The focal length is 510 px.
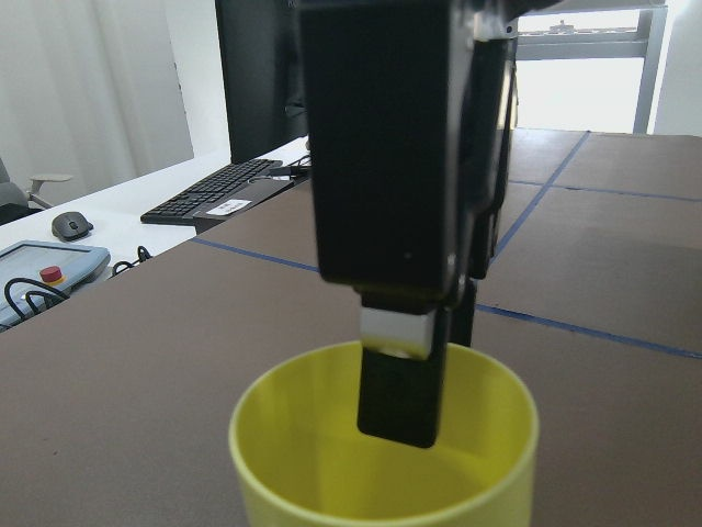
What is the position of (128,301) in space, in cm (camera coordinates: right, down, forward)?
(-25.1, 4.0, 57.4)

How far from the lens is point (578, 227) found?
0.67 m

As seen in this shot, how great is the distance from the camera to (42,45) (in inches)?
80.03

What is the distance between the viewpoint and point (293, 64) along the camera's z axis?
0.99 meters

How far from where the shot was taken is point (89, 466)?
0.36 m

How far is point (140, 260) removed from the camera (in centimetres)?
73.2

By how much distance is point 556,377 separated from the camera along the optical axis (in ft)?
1.36

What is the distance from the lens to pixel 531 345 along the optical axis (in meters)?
0.45

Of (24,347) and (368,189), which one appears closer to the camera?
(368,189)

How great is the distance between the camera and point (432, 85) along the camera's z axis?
98 mm

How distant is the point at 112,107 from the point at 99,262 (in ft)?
5.06

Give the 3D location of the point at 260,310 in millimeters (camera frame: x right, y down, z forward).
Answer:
(-96, 47, 538)

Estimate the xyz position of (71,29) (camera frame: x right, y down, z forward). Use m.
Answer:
(-1.097, -0.929, 1.990)

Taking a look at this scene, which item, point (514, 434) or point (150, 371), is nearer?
point (514, 434)

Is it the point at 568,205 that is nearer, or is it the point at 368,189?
the point at 368,189

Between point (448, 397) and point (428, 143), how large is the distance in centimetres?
8.8

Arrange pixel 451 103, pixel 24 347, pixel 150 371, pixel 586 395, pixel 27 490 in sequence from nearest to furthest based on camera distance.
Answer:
pixel 451 103 < pixel 27 490 < pixel 586 395 < pixel 150 371 < pixel 24 347

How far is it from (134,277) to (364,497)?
545 millimetres

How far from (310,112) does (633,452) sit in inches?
13.52

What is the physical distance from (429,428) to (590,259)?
51.8 cm

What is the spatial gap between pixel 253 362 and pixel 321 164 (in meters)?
0.37

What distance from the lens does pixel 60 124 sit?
215.0 cm

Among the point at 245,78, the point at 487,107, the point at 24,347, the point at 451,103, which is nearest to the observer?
the point at 451,103
